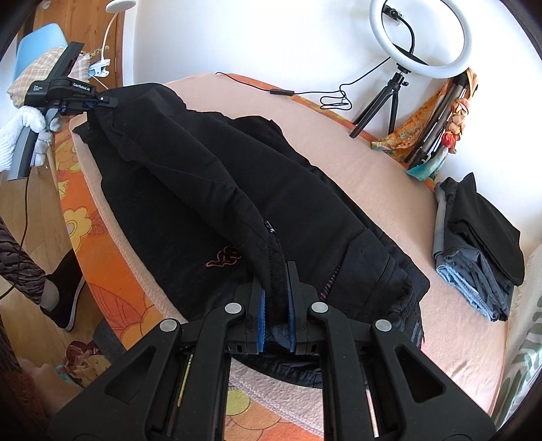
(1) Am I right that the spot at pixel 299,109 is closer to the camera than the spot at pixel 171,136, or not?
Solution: No.
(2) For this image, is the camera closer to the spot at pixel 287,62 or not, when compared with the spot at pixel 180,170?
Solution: No.
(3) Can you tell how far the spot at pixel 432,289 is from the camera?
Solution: 0.208 meters.
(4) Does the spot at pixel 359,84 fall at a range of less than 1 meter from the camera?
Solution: Yes.
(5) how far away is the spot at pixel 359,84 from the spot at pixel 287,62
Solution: 0.233 meters.
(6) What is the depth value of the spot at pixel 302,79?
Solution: 0.520 meters.
